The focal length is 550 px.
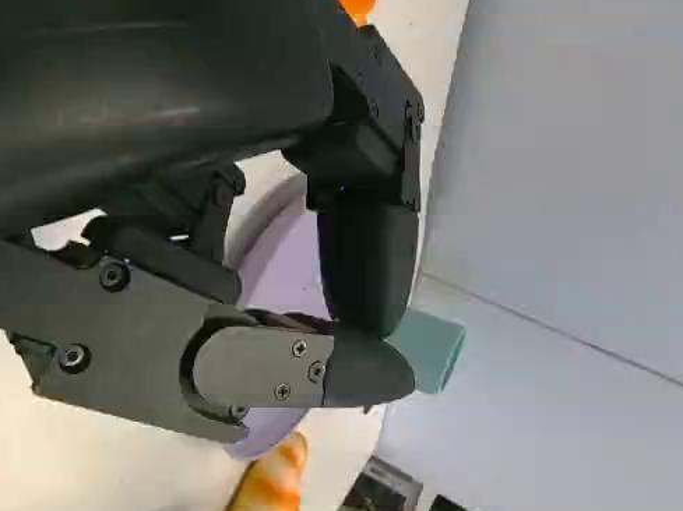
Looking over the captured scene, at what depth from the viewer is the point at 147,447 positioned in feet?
0.95

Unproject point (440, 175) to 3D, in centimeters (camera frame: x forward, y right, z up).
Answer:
(59.1, 10.6, 8.6)

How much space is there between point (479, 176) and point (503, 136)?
4.8 cm

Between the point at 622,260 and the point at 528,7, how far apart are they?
0.25 m

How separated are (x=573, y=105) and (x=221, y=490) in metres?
0.44

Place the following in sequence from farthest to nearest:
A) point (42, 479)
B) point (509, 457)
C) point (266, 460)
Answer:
1. point (509, 457)
2. point (266, 460)
3. point (42, 479)

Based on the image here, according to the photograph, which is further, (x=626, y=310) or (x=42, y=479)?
(x=626, y=310)

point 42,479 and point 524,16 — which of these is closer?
point 42,479

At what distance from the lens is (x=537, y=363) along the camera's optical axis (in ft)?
1.98

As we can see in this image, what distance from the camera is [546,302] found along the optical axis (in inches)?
22.53

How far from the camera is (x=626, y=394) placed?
0.56 metres

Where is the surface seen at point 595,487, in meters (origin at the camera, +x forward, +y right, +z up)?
(0.617, 0.288, -0.265)

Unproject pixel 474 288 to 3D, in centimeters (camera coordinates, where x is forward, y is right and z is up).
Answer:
(61.4, 14.8, -3.7)

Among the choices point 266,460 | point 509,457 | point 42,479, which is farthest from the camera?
point 509,457

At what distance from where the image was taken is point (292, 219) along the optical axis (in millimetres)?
305

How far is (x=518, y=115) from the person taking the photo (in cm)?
52.1

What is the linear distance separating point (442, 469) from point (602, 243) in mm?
386

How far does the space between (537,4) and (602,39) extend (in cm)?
6.5

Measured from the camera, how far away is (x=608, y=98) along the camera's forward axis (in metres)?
0.47

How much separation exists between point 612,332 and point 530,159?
0.19 meters

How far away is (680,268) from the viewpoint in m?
0.49

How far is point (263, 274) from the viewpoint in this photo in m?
0.29

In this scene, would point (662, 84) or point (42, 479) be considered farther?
point (662, 84)
